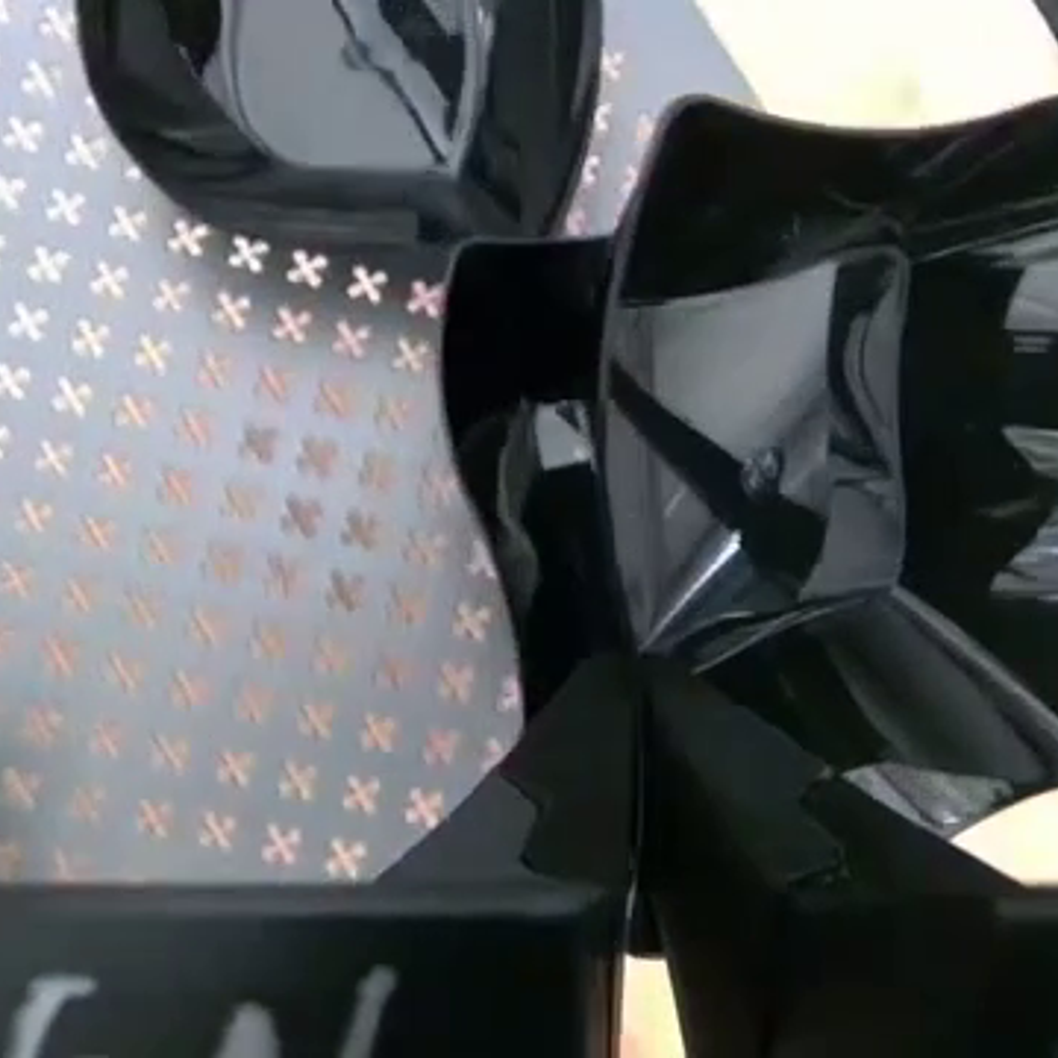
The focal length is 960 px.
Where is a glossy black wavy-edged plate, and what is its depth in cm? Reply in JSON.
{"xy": [371, 121], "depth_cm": 16.4}
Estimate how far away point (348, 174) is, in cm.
16.1
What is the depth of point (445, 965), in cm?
3.4
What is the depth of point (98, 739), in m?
0.16
